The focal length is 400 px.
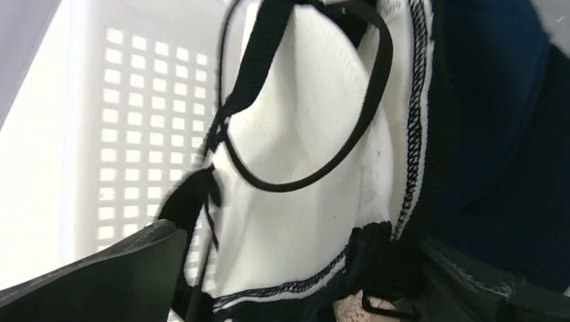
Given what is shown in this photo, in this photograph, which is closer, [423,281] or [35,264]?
[423,281]

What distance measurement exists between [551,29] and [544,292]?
130mm

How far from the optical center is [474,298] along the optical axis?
0.257 feet

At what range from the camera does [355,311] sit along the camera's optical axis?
18.3cm

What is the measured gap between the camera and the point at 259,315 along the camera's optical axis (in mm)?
134

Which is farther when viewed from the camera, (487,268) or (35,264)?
(35,264)

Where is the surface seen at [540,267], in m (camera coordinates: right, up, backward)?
(0.101, -0.042, -0.151)

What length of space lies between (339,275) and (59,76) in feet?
1.211

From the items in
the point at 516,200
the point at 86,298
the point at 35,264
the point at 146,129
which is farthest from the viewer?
the point at 35,264

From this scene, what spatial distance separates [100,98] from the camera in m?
0.202

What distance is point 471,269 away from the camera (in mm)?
93

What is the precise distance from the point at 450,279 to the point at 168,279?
3.59 inches

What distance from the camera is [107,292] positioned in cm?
9.0

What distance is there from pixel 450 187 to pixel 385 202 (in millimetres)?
63

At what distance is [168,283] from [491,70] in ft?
0.484

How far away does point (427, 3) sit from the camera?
10.9cm

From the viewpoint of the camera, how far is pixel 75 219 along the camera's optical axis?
0.651ft

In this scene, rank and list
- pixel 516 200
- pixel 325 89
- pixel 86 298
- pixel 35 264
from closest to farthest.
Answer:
pixel 86 298
pixel 325 89
pixel 516 200
pixel 35 264

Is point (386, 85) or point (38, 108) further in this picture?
point (38, 108)

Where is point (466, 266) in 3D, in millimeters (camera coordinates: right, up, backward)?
(44, -26, -94)

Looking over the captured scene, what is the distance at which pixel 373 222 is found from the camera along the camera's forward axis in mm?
116

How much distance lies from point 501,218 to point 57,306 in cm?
15.5

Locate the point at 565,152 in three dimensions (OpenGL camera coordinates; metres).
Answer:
(0.107, 0.003, -0.148)
